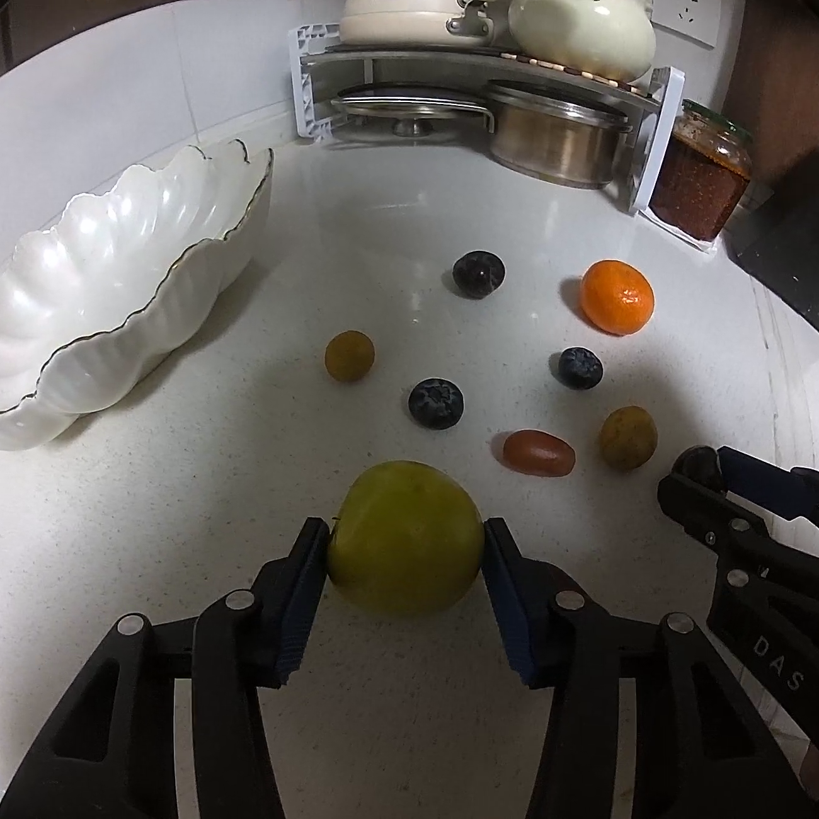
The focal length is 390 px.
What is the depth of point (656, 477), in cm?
14.9
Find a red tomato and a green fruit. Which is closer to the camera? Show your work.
Red tomato: at (538, 452), depth ≈ 14.3 cm
Green fruit: at (406, 536), depth ≈ 9.3 cm
Comparison: 9.3 < 14.3
Answer: green fruit
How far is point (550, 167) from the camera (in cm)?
30.7
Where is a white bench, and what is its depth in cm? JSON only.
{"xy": [157, 555], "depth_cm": 13.0}
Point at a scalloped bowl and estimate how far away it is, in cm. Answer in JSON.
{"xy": [94, 303], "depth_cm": 21.1}
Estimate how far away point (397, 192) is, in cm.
29.0
